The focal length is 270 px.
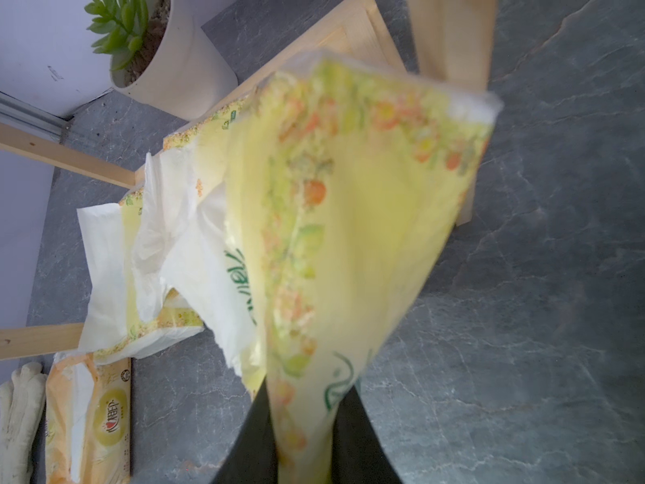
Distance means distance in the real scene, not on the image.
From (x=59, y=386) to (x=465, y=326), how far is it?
15.75 inches

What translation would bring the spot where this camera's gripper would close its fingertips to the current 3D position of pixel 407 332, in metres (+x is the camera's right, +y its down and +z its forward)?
(0.059, 0.004, 0.079)

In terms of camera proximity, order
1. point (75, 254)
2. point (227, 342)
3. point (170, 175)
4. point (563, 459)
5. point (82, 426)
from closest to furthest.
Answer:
1. point (227, 342)
2. point (563, 459)
3. point (170, 175)
4. point (82, 426)
5. point (75, 254)

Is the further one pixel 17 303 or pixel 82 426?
pixel 17 303

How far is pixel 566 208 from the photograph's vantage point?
152 mm

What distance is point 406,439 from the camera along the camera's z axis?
0.546 ft

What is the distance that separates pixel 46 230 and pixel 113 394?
40.0 centimetres

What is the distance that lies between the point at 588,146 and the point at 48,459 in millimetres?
513

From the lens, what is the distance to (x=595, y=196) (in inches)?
5.82

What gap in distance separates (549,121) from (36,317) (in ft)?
2.248

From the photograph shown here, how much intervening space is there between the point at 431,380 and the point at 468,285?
2.20 inches

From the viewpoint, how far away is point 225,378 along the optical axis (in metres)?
0.230

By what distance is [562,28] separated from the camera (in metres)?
0.165

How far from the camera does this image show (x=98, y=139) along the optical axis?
407mm

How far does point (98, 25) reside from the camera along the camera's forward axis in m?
0.206

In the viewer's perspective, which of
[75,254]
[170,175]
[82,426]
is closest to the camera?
[170,175]

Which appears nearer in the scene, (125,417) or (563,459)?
(563,459)

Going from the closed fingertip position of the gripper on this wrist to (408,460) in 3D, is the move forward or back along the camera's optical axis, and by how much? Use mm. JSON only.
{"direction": "forward", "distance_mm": 69}

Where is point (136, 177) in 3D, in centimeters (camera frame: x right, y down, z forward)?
(-20.3, -6.6, 27.9)

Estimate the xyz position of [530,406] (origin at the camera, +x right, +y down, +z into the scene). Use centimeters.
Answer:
(10.4, 7.7, 14.6)

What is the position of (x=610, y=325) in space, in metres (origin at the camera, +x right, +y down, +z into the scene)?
(0.135, 0.037, 0.139)

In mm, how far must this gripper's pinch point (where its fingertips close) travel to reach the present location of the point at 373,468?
40

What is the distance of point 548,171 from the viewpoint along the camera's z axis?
0.157 m

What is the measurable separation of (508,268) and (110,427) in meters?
0.356

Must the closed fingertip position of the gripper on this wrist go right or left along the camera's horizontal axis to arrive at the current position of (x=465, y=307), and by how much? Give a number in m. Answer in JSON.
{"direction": "right", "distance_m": 0.088}

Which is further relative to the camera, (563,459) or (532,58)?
(532,58)

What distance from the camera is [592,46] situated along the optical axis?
15.7cm
